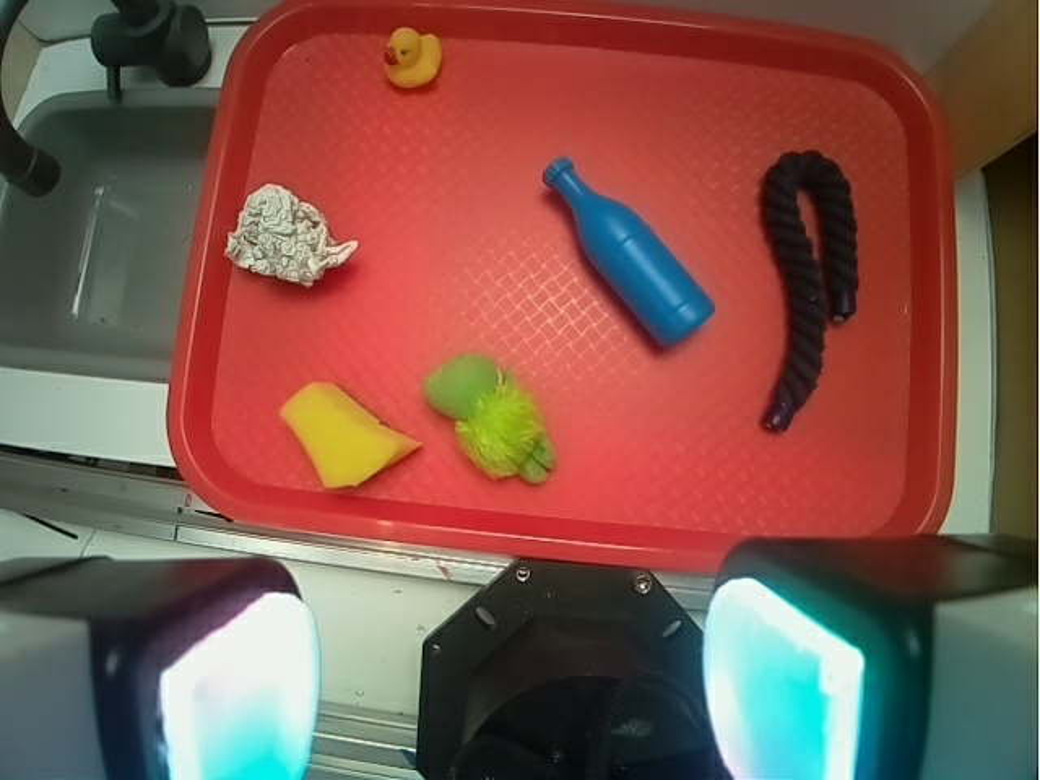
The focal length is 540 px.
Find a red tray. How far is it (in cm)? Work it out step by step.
Position in the image: (909, 244)
Opposite edges: (193, 241), (954, 318)
Size in the image = √((954 − 193)² + (318 − 241)²) = 765 px
True size ≈ 42.0 cm
Distance = focal length × true size ÷ size in the image = 540 × 42.0 ÷ 765 = 29.6 cm
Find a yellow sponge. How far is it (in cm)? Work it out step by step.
Position in the image: (345, 436)
Opposite edges: (320, 382), (377, 473)
Size in the image = √((377 − 320)² + (473 − 382)²) = 107 px
True size ≈ 5.4 cm
Distance = focal length × true size ÷ size in the image = 540 × 5.4 ÷ 107 = 27.3 cm
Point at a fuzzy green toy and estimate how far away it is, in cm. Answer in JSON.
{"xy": [488, 416], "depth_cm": 25.6}
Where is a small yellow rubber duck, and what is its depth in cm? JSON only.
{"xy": [411, 57], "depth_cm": 29.1}
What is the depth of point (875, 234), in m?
0.287
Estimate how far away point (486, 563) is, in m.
0.287
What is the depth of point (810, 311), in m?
0.275
